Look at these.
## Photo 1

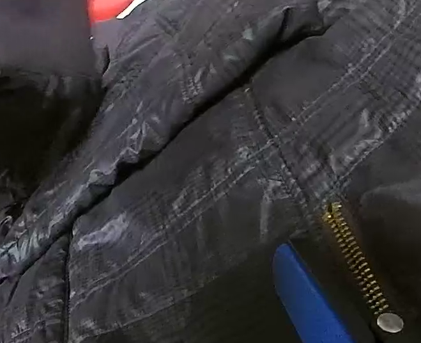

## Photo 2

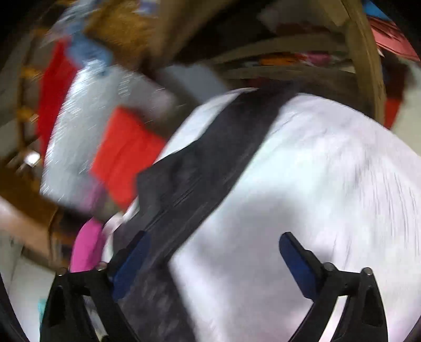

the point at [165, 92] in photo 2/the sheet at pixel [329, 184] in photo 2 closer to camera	The sheet at pixel [329, 184] in photo 2
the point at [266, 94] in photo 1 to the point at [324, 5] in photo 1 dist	7 cm
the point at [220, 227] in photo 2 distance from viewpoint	21 cm
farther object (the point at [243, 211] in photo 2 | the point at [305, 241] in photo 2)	The point at [243, 211] in photo 2
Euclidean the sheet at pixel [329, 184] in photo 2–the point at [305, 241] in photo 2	6 cm
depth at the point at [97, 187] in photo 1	27 cm
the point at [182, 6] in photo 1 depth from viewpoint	36 cm
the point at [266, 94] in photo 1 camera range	22 cm
